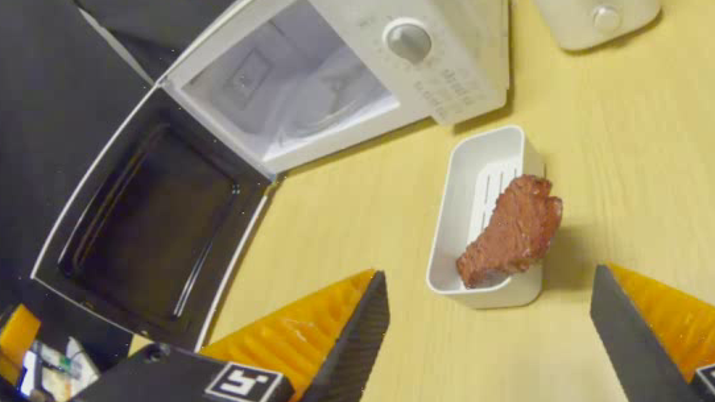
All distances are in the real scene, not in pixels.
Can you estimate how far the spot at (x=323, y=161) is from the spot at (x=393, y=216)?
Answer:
They're about 20.1 centimetres apart.
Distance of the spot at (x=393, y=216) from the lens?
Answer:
It's about 42.7 centimetres away.
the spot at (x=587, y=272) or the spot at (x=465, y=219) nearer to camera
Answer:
I'd say the spot at (x=587, y=272).
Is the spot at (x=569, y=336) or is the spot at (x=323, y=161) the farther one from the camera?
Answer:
Farther: the spot at (x=323, y=161)
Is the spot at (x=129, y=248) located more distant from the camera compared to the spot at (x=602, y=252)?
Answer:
yes
